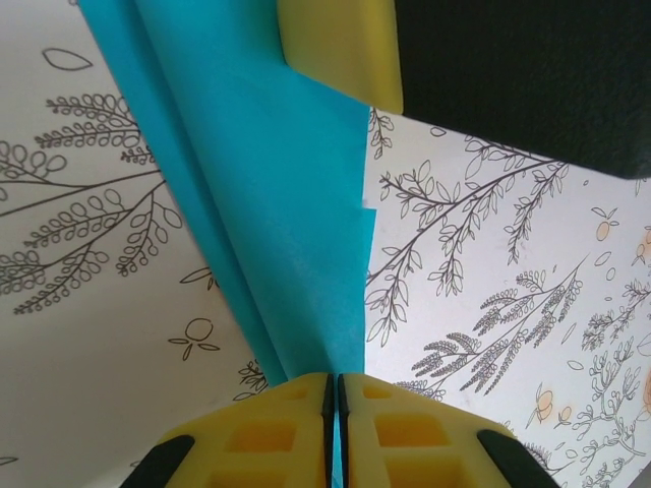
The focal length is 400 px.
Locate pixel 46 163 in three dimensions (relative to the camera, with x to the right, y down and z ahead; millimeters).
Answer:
(-51, -15, 71)

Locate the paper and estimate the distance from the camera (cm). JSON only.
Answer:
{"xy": [275, 193], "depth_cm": 9.0}

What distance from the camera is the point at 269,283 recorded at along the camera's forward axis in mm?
94

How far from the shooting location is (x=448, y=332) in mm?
128

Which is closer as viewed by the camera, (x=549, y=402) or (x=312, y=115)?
(x=312, y=115)

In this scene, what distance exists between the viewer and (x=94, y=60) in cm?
7.1

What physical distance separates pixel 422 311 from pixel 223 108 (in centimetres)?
8.0

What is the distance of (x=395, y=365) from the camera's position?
0.119 metres

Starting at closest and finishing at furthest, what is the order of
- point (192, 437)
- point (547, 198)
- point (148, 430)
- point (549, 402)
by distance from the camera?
1. point (192, 437)
2. point (148, 430)
3. point (547, 198)
4. point (549, 402)

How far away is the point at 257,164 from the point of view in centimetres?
8.7

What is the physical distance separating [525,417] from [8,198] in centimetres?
18.0

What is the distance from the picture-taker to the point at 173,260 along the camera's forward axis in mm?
84

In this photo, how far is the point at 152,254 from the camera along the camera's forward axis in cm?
8.2

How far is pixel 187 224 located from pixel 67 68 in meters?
0.035

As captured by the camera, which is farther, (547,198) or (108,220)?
(547,198)

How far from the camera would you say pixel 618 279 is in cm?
17.3

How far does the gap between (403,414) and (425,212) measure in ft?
0.199

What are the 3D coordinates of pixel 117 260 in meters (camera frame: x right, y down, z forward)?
(-0.042, 0.003, 0.079)
